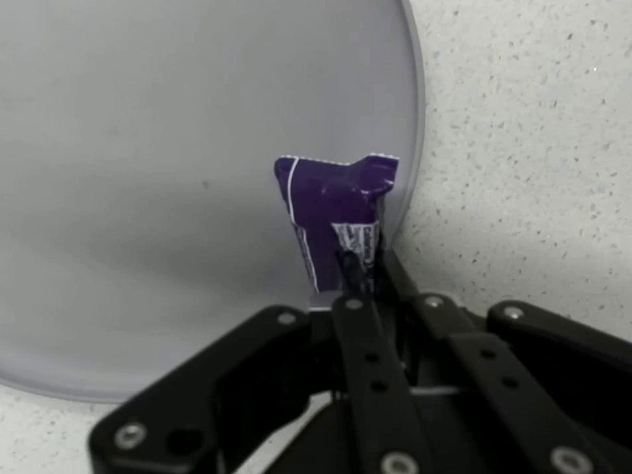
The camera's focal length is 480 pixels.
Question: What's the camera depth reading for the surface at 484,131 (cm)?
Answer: 23.2 centimetres.

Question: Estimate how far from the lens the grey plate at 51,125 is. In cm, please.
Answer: 19.6 centimetres.

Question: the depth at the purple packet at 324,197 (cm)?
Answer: 16.1 centimetres.

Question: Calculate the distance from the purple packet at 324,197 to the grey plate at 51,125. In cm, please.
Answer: 12.5 centimetres.

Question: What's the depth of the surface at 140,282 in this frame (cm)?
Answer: 23.0 centimetres.

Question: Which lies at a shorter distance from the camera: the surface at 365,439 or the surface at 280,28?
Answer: The surface at 365,439.

